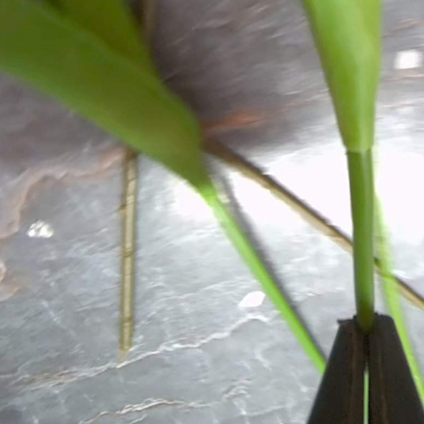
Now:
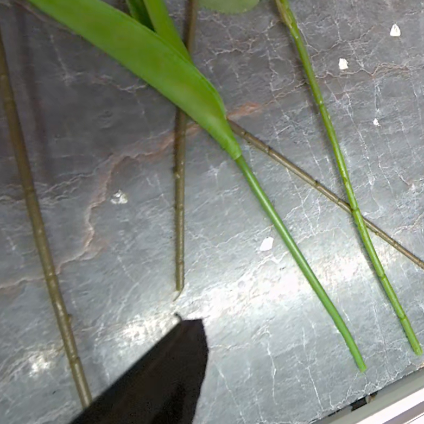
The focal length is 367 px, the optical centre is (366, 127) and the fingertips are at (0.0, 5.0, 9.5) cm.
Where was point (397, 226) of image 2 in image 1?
out of view
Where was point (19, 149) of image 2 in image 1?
out of view
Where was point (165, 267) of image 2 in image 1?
[108, 317]
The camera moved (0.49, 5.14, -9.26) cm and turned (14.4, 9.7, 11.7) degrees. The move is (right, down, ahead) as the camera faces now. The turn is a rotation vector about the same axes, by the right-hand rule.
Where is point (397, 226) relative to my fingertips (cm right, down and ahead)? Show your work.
In image 1: out of view, so can't triangulate
Depth ≈ 26.2 cm
Right of the camera ≈ 2.2 cm
Down from the camera ≈ 6.6 cm
From the fingertips = (right, down, depth) − fingertips = (2.2, 6.6, 26.2) − (0.0, 5.0, 9.5) = (2.2, 1.6, 16.7) cm
Would closing now pinch that exact spot? no
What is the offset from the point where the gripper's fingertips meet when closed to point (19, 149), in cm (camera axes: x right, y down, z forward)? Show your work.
In image 1: out of view, so can't triangulate
Depth ≈ 16.5 cm
Right of the camera = (x − centre x) × depth / focal length = (19 − 366) × 16.5 / 367 = -15.6 cm
Down from the camera = (y − centre y) × depth / focal length = (149 − 127) × 16.5 / 367 = 1.0 cm
From the fingertips = (right, down, depth) − fingertips = (-15.6, 1.0, 16.5) − (0.0, 5.0, 9.5) = (-15.6, -4.0, 7.0) cm
Would closing now pinch that exact spot? no
